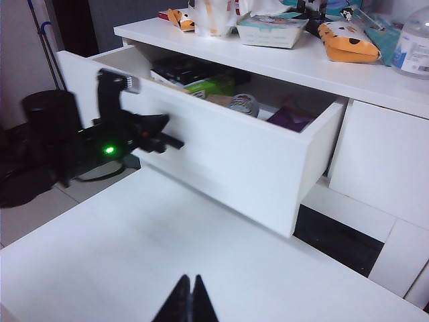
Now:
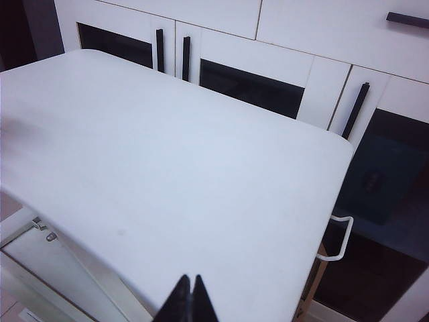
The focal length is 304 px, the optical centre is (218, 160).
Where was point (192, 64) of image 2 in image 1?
hidden
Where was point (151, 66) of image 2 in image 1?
hidden
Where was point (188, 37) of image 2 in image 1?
hidden
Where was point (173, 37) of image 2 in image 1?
hidden
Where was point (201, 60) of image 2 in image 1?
hidden
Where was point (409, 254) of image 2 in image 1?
out of view
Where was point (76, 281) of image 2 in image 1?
out of view
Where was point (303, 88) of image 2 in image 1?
[383, 243]
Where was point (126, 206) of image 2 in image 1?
out of view
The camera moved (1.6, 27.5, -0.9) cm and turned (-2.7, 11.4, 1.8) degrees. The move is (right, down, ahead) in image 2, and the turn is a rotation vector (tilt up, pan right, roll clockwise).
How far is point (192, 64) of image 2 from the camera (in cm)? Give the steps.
Same point in image 1: hidden, so can't triangulate
Depth ≈ 74.6 cm
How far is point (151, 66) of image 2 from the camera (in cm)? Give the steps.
Same point in image 1: hidden, so can't triangulate
Depth ≈ 81.5 cm
